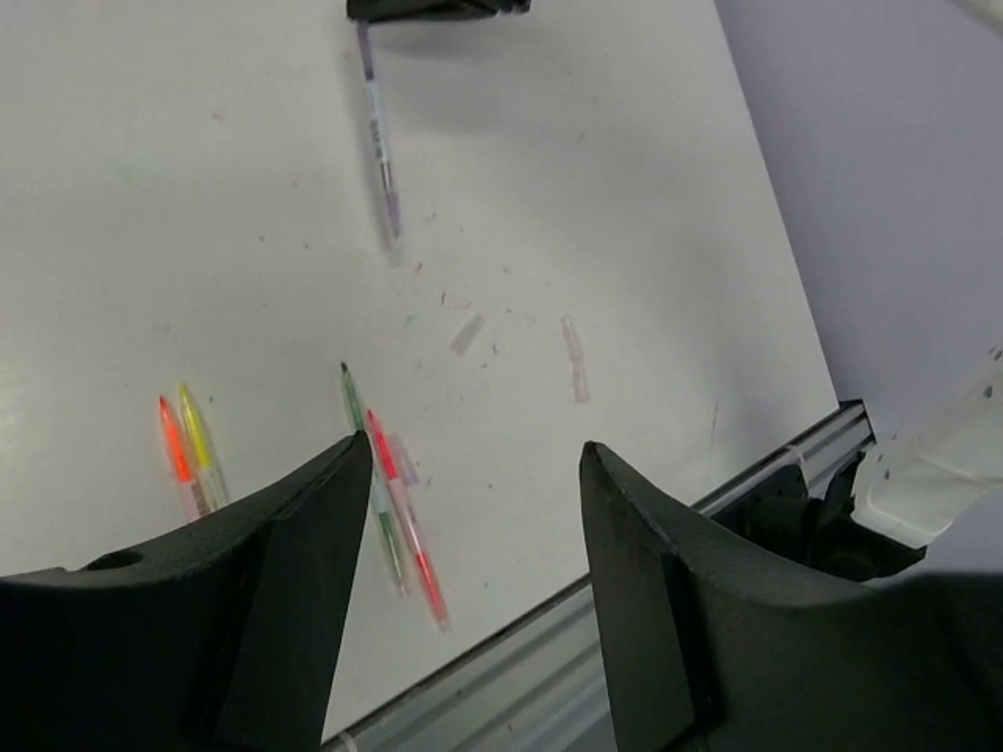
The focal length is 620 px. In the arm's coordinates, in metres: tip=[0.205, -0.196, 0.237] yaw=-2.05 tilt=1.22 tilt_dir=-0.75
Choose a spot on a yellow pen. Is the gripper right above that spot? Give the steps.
Yellow pen: pixel (207, 469)
Going straight down, the gripper lands at: (239, 494)
Error right in the image ≈ -0.018 m
Error up in the image ≈ 0.012 m
Image right, in the arm's axes = (cos(yaw), sin(yaw)) = (cos(-2.05), sin(-2.05)) = (-0.461, -0.887)
Image up, in the arm's axes = (-sin(yaw), cos(yaw)) = (0.887, -0.461)
Move = error right × image right + error up × image up = -0.018 × (-0.461, -0.887) + 0.012 × (0.887, -0.461) = (0.019, 0.010) m
New position = tip + move = (0.205, -0.196) + (0.019, 0.010) = (0.224, -0.186) m
Length of the move = √(0.019² + 0.010²) = 0.021 m
Lined up (within 0.02 m)? 0.021 ≥ 0.02, so no
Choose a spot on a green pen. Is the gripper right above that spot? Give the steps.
Green pen: pixel (387, 547)
Going straight down, the gripper lands at: (239, 494)
Error right in the image ≈ 0.089 m
Error up in the image ≈ -0.027 m
Image right, in the arm's axes = (cos(yaw), sin(yaw)) = (cos(-2.05), sin(-2.05)) = (-0.461, -0.887)
Image up, in the arm's axes = (-sin(yaw), cos(yaw)) = (0.887, -0.461)
Move = error right × image right + error up × image up = 0.089 × (-0.461, -0.887) + (-0.027) × (0.887, -0.461) = (-0.065, -0.066) m
New position = tip + move = (0.205, -0.196) + (-0.065, -0.066) = (0.140, -0.262) m
Length of the move = √((-0.065)² + (-0.066)²) = 0.093 m
Lined up (within 0.02 m)? 0.093 ≥ 0.02, so no
